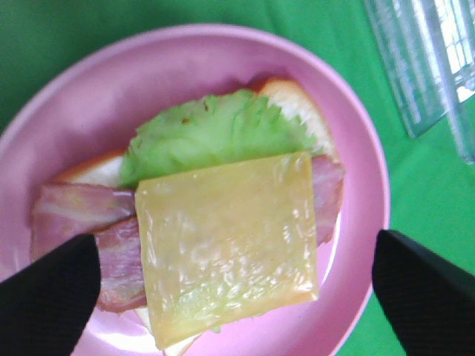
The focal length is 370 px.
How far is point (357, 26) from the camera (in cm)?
21.6
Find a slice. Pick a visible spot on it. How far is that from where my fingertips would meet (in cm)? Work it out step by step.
Where the fingertips would meet: at (235, 257), depth ≈ 12.1 cm
Slice: at (228, 237), depth ≈ 17.5 cm
Ahead = object depth - fingertip depth = 17.5 - 12.1 = 5.4 cm
Right of the fingertips ≈ -0.4 cm
Down from the fingertips ≈ 0.5 cm
Distance = √(ahead² + right² + down²) = √(5.4² + (-0.4)² + 0.5²) = 5.4 cm
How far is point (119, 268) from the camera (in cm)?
16.4
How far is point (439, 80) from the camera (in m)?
0.19
